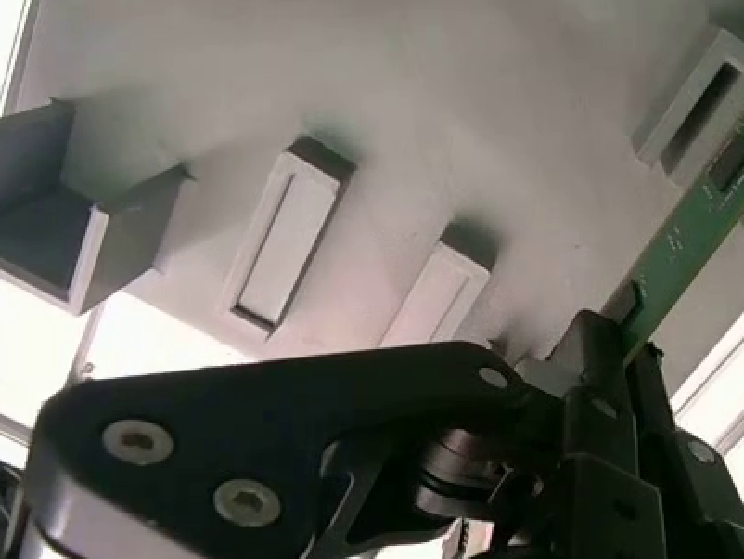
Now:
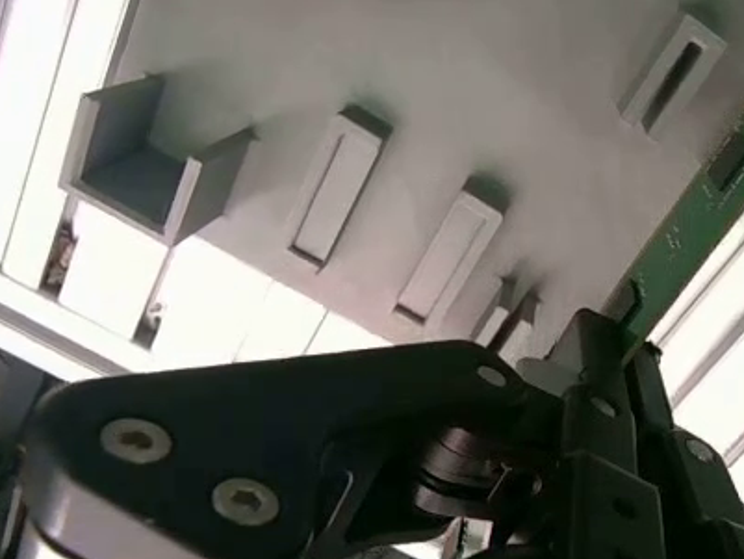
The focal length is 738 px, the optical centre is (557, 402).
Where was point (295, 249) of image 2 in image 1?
[240, 310]
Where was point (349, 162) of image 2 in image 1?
[302, 208]
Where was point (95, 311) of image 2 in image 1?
[12, 376]
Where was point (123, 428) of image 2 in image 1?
on the gripper
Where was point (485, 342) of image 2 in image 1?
hidden
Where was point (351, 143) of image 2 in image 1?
[303, 186]
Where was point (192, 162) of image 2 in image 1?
[96, 214]
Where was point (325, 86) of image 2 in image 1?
[272, 114]
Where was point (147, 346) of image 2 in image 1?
hidden
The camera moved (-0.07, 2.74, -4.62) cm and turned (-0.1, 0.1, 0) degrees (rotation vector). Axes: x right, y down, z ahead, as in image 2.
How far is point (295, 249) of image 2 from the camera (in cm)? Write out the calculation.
Same point in image 1: (240, 310)
Lens distortion: small
With the camera's turn undone = (240, 310) rotated by (0.1, -0.1, 0) degrees = (238, 309)
Shift in y = 309 − 249 = 60 px
Pixels from centre = 309 − 402 = -93 px
Depth = (focal length × move down − pixels from centre × move ahead) ÷ shift = (738 × 2.74 − (-93) × (-4.62)) ÷ 60 = (2022.12 − 429.66) ÷ 60 = 1592.46 ÷ 60 = 26.5 cm
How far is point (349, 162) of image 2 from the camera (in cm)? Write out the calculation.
Same point in image 1: (302, 208)
Lens distortion: small
With the camera's turn undone = (302, 208) rotated by (0.1, -0.1, 0) degrees = (300, 207)
Shift in x = 300 − 349 = -49 px
Pixels from centre = 300 − 557 = -257 px
Depth = (focal length × move right − pixels from centre × move ahead) ÷ shift = (738 × (-0.07) − (-257) × (-4.62)) ÷ (-49) = (-51.66 − 1187.34) ÷ (-49) = -1239 ÷ (-49) = 25.3 cm
